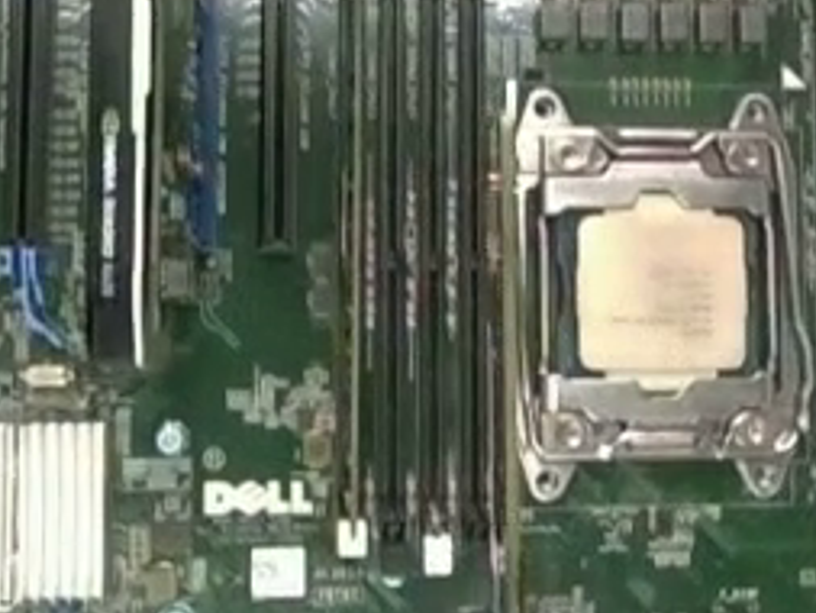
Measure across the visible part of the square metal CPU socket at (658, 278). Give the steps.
True span: about 8.2 cm
Edge pixels: (656, 132), (661, 461)
Span in the image = sqrt((661 - 656)^2 + (461 - 132)^2) = 329 px
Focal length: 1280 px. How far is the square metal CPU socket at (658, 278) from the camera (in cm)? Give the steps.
Distance = focal length * true span / span in the image = 1280 * 8.2 / 329 = 31.9 cm
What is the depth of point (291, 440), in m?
0.315
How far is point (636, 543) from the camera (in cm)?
32.0
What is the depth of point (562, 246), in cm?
32.2
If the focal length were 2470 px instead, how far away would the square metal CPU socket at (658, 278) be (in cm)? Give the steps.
Distance = focal length * true span / span in the image = 2470 * 8.2 / 329 = 61.6 cm
